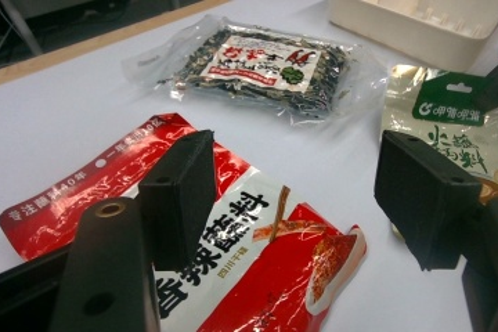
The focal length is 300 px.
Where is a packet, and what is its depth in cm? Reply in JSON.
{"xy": [289, 72], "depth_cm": 33.3}
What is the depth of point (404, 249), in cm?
22.0
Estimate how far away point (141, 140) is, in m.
0.26
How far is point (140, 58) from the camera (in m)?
0.33
